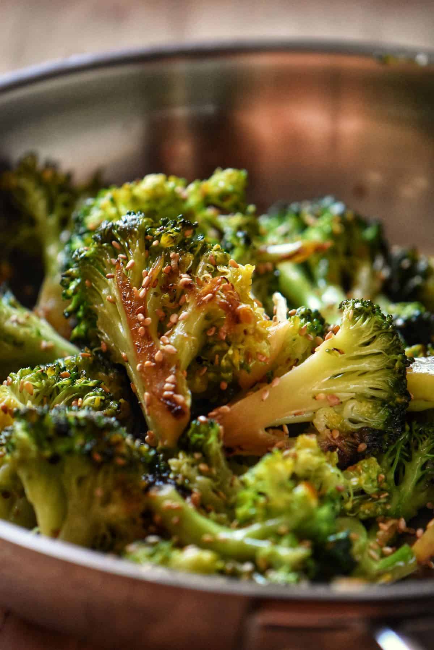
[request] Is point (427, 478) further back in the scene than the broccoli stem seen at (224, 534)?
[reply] Yes
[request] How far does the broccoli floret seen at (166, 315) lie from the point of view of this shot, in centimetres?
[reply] 23.0 cm
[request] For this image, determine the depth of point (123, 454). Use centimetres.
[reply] 20.7 cm
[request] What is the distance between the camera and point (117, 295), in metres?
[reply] 0.233 m
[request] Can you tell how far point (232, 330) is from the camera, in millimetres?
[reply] 222 mm
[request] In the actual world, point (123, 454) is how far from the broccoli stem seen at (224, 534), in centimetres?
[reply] 2.6 cm
